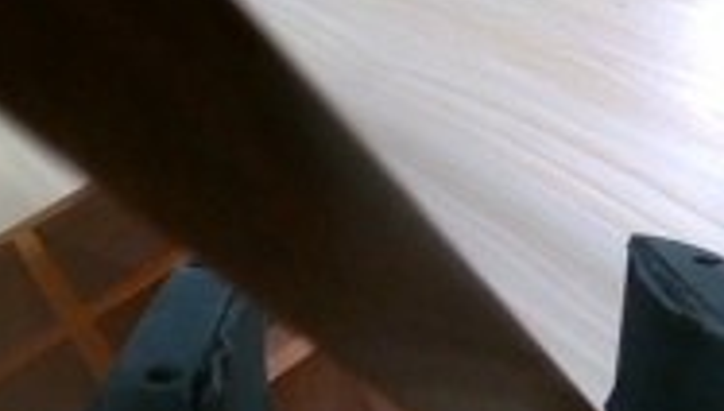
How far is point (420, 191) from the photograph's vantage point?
0.353 m

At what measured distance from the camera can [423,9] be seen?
1.528 ft

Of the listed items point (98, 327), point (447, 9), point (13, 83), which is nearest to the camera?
point (13, 83)

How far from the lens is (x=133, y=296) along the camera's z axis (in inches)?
10.59

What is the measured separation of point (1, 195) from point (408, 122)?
20.9 cm

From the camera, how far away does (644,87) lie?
373 mm

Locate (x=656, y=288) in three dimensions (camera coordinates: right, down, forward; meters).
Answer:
(0.033, 0.009, 0.093)

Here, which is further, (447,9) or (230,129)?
(447,9)

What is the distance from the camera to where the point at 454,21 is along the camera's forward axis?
0.449m

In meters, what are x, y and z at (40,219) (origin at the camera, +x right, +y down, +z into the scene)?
(-0.118, 0.005, 0.311)

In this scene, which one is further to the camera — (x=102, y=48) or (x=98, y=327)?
(x=98, y=327)

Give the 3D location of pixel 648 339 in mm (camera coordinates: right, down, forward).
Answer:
(32, 15, 93)

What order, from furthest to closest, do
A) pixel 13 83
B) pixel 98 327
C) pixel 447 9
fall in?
pixel 447 9
pixel 98 327
pixel 13 83

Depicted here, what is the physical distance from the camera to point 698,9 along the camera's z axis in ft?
1.342

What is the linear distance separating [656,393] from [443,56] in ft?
1.144

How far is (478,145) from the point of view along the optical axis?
0.368 m

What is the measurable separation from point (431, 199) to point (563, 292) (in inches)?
2.95

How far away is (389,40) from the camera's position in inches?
17.75

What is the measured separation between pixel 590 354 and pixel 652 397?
18.9cm

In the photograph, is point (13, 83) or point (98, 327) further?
point (98, 327)

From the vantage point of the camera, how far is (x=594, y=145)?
1.151ft

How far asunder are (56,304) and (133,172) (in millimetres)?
248

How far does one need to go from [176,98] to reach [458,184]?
0.313 metres
